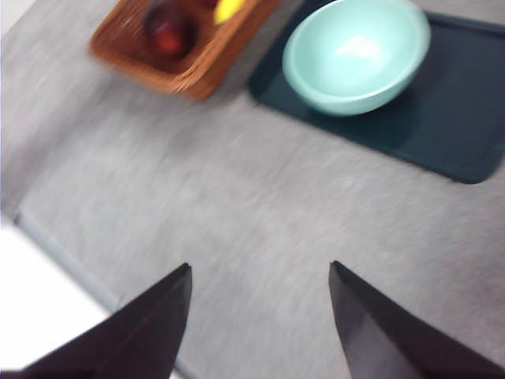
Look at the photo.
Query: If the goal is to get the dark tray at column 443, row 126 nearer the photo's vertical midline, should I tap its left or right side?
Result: right
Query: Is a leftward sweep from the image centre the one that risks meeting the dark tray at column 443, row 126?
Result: no
